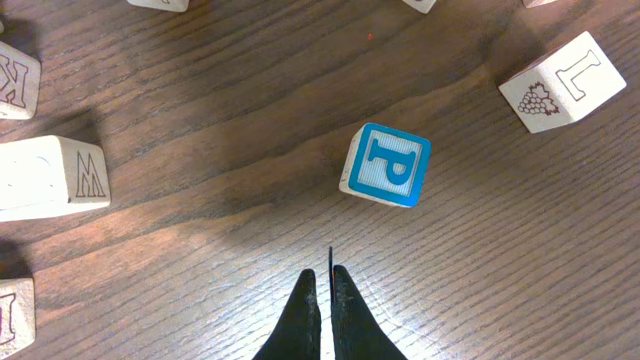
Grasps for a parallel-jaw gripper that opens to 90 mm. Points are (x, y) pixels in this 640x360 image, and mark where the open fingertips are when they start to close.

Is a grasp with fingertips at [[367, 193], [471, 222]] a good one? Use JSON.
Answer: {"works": false, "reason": "finger_hits_object"}

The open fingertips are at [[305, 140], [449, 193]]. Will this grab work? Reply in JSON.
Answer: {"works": true}

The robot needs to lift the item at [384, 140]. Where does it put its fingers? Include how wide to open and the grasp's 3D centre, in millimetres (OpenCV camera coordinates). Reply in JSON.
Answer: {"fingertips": [[324, 154], [428, 185]], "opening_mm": 53, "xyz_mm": [29, -4, 157]}

